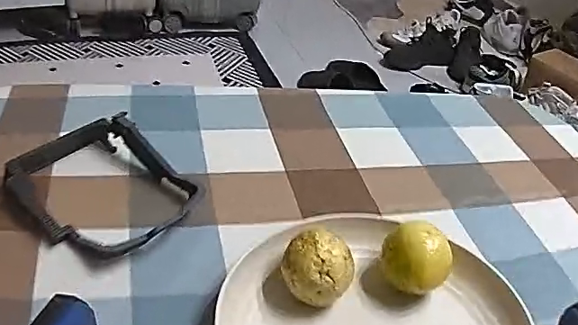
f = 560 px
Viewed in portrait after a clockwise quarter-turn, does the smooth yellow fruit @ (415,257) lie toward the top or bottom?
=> Bottom
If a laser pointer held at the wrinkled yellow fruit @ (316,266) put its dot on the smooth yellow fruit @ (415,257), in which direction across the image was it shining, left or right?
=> Right
